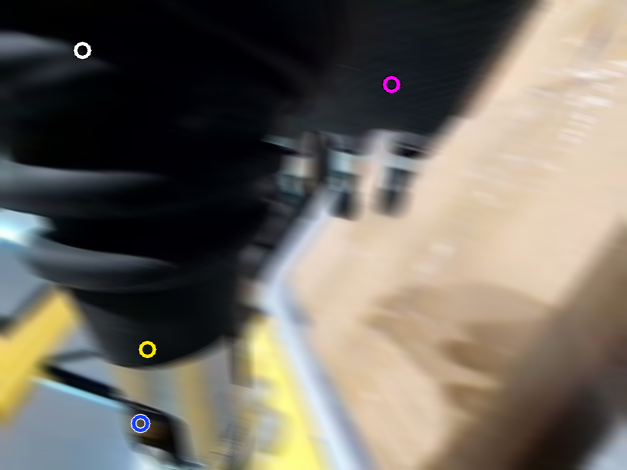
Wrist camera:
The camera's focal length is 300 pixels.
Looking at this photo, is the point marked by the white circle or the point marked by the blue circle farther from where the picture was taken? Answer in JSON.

{"answer": "point marked by the blue circle"}

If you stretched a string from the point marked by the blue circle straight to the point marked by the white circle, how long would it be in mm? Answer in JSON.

{"answer_mm": 78}

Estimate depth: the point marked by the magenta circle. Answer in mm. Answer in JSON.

{"answer_mm": 73}

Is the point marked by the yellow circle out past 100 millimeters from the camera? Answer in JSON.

{"answer": false}

